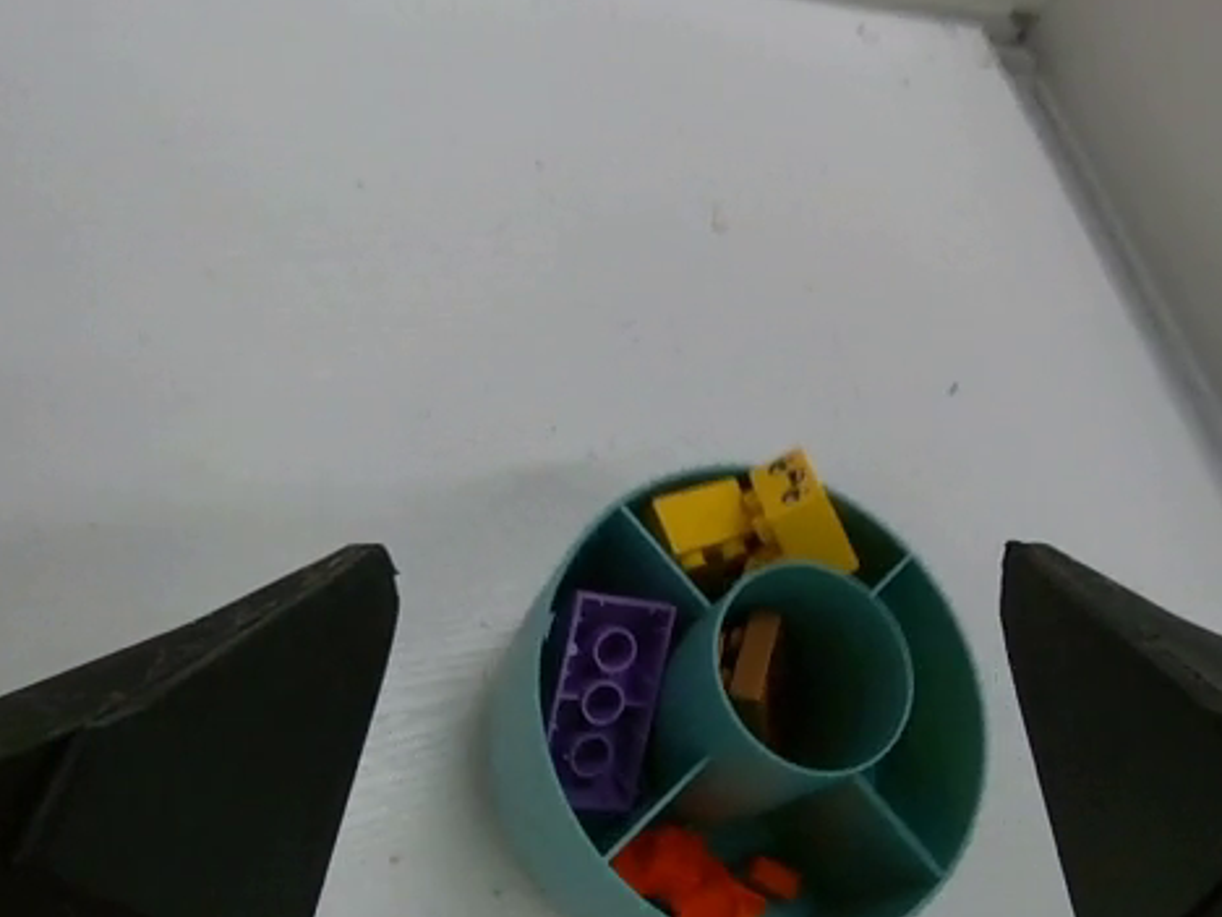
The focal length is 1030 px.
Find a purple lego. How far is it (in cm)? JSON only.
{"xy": [614, 646], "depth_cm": 30.4}
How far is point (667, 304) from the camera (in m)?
0.48
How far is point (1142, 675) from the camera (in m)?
0.10
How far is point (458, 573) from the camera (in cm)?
38.2
